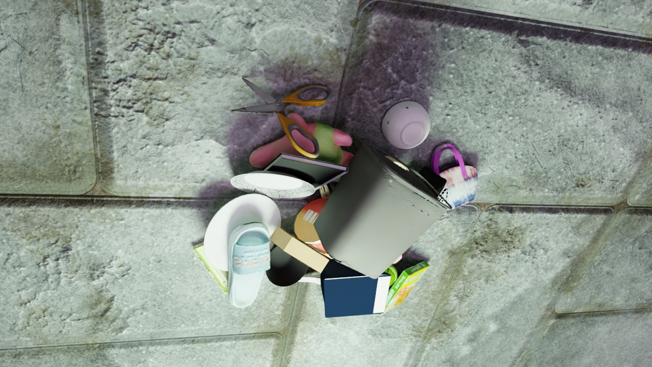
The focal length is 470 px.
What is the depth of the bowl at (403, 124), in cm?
108.1
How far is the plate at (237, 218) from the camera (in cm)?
113.4
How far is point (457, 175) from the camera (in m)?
1.163
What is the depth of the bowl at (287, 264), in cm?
122.5
